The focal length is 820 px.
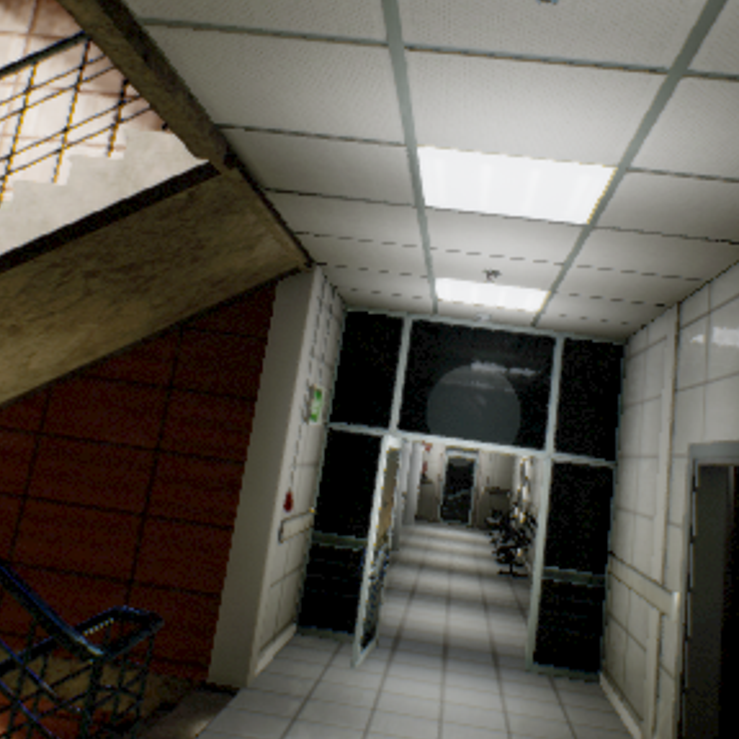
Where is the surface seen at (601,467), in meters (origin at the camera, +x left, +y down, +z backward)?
(-2.35, 0.92, -8.46)

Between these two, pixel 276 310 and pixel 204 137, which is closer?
pixel 204 137

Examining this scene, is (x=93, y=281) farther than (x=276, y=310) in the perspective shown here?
No

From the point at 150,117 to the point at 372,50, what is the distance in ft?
15.9

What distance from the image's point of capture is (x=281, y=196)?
5058 millimetres

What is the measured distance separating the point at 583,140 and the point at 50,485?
5.31 m

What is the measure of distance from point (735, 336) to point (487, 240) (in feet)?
5.42

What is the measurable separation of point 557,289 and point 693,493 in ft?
6.10

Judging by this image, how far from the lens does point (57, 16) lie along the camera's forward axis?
7419mm

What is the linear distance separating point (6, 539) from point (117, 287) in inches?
106

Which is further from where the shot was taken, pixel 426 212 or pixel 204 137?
pixel 426 212

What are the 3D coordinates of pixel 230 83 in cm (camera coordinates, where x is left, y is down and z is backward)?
(60, -124, -342)

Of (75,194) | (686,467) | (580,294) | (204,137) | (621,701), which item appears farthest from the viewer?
(621,701)

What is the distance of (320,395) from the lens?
7.96 m

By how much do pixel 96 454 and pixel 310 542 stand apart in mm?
2565

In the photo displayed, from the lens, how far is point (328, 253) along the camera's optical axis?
6.48m

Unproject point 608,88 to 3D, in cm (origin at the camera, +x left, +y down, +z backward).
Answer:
(-90, -106, -294)

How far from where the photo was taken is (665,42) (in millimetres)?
2545

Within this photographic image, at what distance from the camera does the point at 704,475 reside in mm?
5618

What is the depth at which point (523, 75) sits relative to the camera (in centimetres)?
294

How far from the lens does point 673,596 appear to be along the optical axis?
19.1 ft

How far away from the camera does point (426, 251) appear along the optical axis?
5.97m

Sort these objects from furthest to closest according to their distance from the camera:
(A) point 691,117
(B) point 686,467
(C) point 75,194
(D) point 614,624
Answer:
(D) point 614,624
(B) point 686,467
(C) point 75,194
(A) point 691,117
